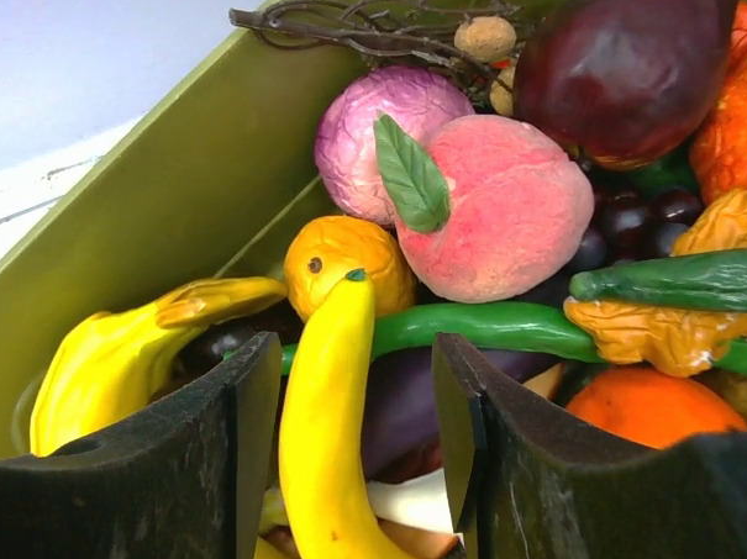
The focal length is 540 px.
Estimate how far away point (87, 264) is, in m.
0.211
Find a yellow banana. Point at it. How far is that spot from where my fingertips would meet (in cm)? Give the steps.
Where the fingertips would meet: at (357, 343), depth ≈ 14.9 cm
Yellow banana: at (117, 351), depth ≈ 21.1 cm
Forward = object depth - fingertip depth = 21.1 - 14.9 = 6.2 cm
Right of the fingertips ≈ -9.8 cm
Down from the fingertips ≈ 1.1 cm
Straight-line distance = √(forward² + right² + down²) = √(6.2² + (-9.8)² + 1.1²) = 11.6 cm
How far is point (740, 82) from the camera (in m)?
0.200
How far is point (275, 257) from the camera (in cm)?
30.1
